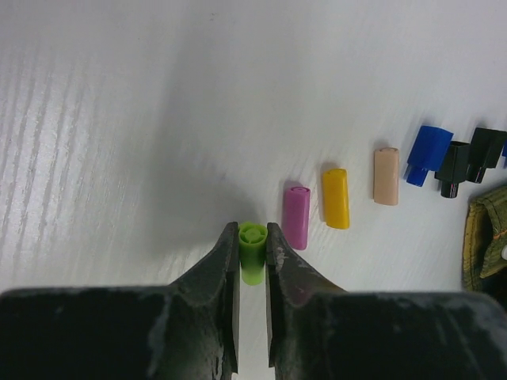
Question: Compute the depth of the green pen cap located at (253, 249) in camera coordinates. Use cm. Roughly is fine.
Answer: 13 cm

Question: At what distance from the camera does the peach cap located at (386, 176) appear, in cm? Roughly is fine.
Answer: 17 cm

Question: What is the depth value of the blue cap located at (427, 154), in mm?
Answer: 168 mm

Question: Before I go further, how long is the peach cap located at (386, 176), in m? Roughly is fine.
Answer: 0.03 m

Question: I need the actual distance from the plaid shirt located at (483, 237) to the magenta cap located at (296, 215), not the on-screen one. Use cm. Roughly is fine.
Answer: 15 cm

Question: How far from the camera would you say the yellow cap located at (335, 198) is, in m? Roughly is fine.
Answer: 0.16 m

